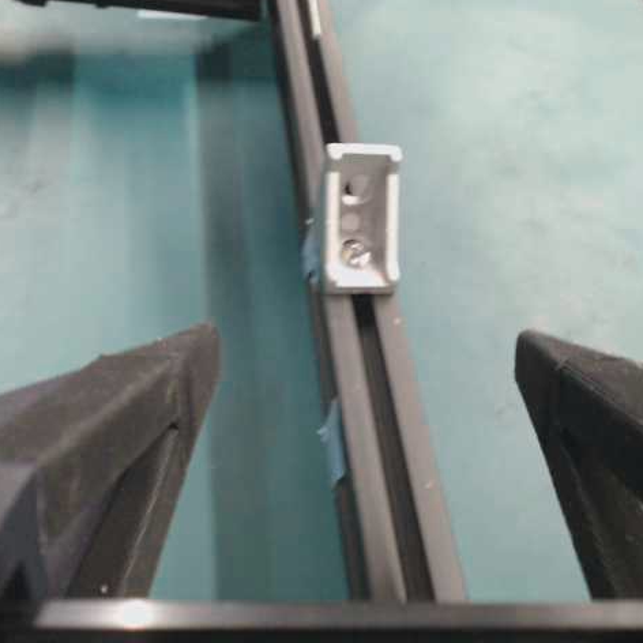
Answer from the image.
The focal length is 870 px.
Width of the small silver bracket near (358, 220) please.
2.1 cm.
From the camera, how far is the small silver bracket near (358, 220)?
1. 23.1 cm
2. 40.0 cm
1.
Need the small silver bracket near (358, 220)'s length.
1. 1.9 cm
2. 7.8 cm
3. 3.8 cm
3.
